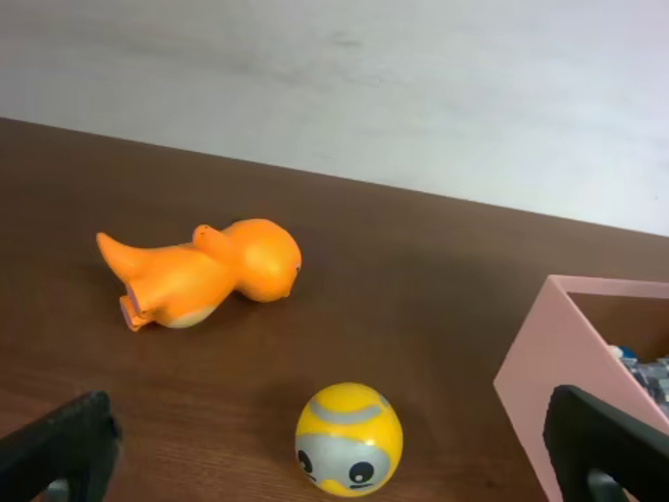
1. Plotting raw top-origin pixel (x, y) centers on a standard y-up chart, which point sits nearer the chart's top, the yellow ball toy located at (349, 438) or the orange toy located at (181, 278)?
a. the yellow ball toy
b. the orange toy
a
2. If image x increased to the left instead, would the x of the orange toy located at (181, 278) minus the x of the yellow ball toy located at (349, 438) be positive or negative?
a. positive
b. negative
a
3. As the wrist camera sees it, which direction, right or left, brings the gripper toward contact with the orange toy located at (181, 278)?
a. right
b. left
b
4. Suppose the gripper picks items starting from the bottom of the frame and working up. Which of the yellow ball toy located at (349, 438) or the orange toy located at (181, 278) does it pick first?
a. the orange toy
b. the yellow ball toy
b
